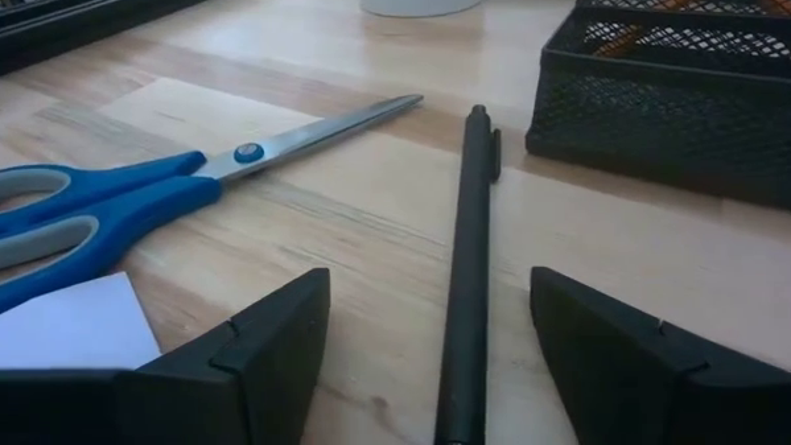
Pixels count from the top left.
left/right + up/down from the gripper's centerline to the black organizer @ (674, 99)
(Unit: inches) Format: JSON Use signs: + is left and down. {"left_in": -3.1, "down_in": -1.6}
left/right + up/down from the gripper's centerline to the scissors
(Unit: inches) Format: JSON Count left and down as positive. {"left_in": 4.2, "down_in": -0.2}
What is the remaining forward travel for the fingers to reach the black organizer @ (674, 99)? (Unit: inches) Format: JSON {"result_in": 1.6}
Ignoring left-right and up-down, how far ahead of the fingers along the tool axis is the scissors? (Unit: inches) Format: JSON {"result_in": 1.6}
